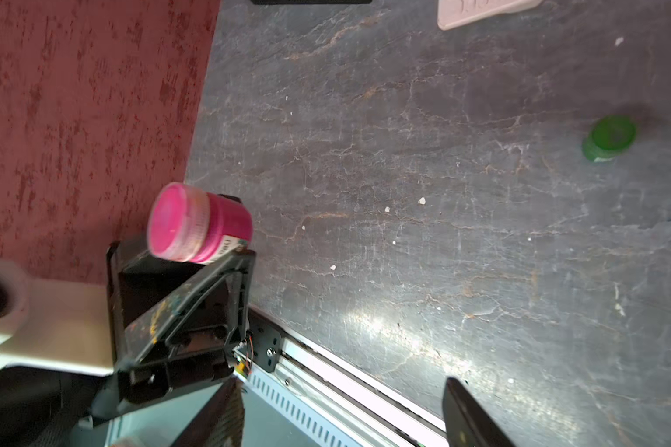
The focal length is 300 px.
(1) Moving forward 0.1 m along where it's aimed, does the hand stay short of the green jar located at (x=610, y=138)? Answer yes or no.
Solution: yes
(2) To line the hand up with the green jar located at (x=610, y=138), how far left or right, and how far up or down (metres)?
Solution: 0.238 m to the right and 0.038 m up
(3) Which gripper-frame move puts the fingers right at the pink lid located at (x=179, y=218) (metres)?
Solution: 0.071 m to the left, 0.036 m up and 0.051 m forward
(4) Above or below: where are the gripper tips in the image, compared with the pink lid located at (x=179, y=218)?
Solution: below
